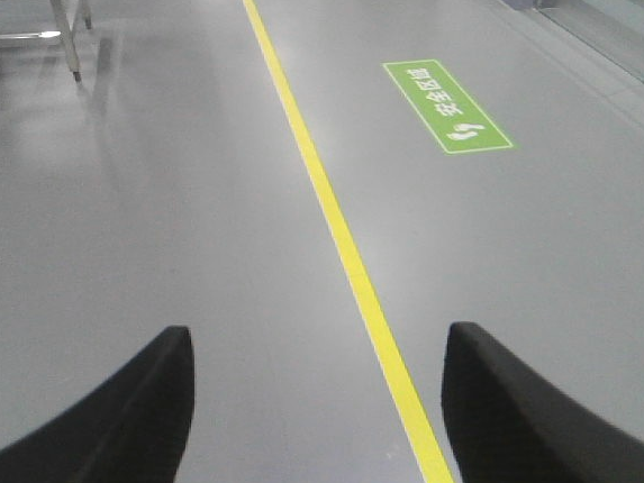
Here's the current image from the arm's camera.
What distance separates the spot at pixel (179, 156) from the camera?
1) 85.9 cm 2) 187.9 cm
2) 187.9 cm

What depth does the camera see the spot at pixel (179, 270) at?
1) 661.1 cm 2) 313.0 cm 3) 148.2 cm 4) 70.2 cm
3) 148.2 cm

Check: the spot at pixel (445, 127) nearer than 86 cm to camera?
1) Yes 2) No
2) No

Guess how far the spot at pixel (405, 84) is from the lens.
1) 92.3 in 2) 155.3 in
1) 92.3 in

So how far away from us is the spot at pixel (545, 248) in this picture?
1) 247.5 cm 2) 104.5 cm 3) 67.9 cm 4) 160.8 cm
4) 160.8 cm

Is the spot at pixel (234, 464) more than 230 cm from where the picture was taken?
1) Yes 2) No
2) No

